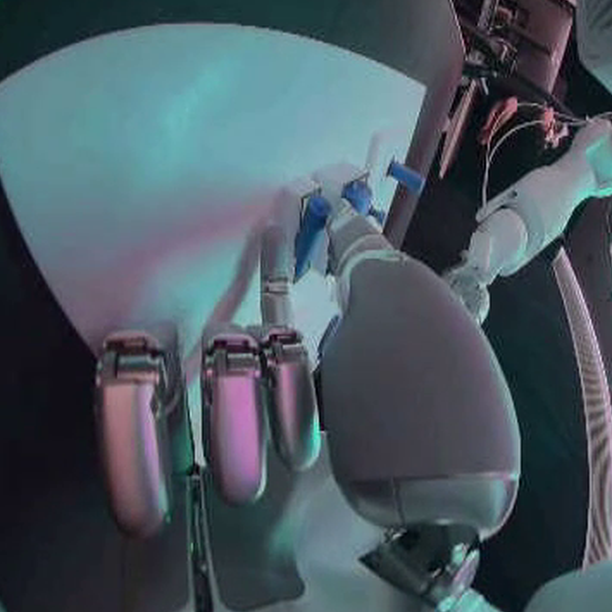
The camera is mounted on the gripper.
depth from camera for the peg at pixel (364,199)
A rough figure will do.
about 6 in
depth from camera for the spot at pixel (180,171)
A rough figure will do.
about 3 in
depth from camera for the spot at pixel (509,211)
A rough figure will do.
about 12 in
